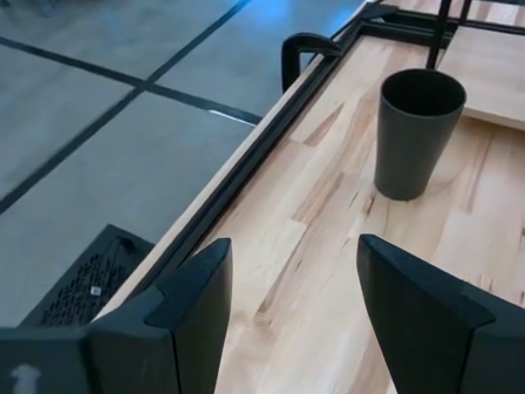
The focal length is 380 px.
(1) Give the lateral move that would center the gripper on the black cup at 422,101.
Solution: Right 0.163 m
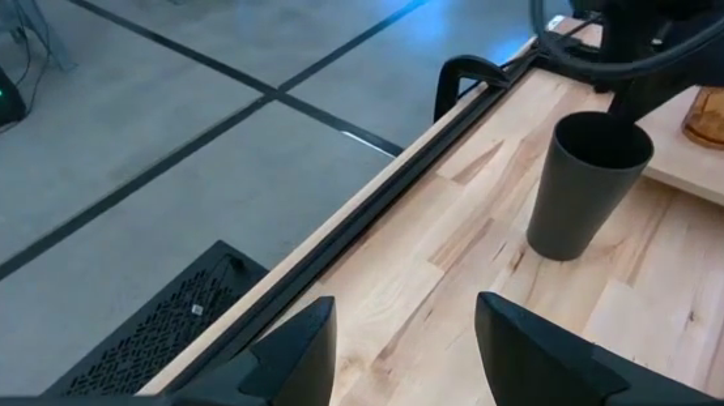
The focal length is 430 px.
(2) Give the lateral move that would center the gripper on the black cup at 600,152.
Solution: Right 0.205 m
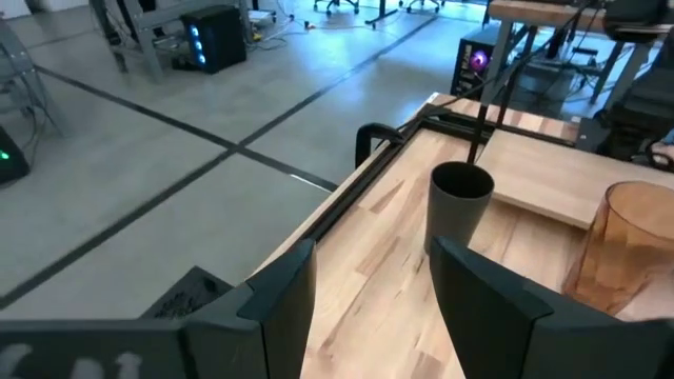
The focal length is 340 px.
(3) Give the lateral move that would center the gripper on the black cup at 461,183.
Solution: Right 0.154 m
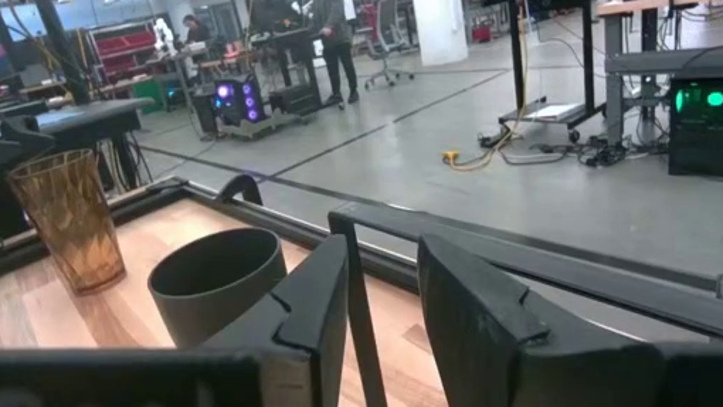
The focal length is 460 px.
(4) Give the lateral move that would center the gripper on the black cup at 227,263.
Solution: Left 0.084 m
